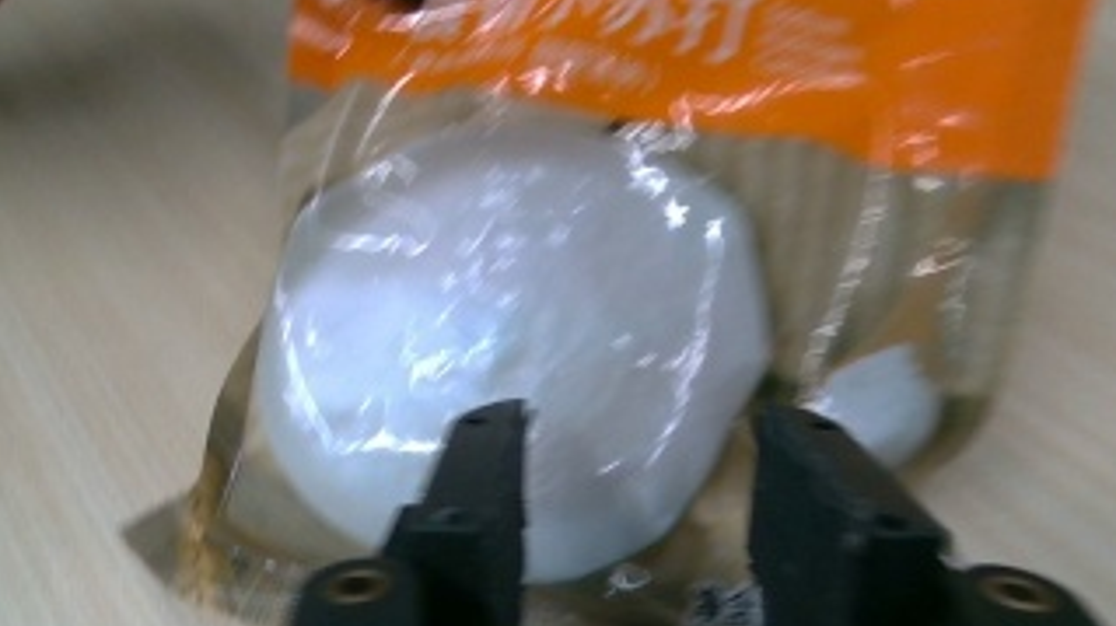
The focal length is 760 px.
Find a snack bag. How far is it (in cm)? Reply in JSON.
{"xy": [666, 201], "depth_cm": 14.3}
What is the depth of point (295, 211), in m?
0.149
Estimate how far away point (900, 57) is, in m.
0.139
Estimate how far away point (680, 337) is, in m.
0.134
